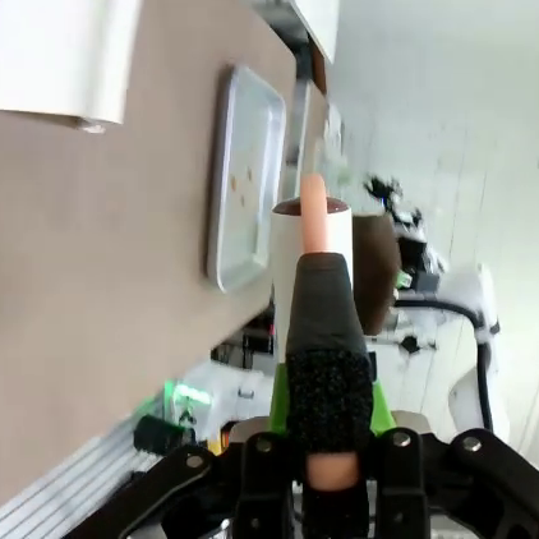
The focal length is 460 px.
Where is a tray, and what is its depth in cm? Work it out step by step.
Pixel: (254, 110)
Edge pixels: (233, 288), (259, 77)
Apparent span = sqrt((259 - 233)**2 + (288 - 77)**2) = 213 px
Real span ~ 37.0 cm
Distance from the camera = focal length * real span / apparent span = 460 * 37.0 / 213 = 79.9 cm
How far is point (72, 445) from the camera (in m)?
0.417
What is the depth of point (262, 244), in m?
0.984
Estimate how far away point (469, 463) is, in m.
0.094
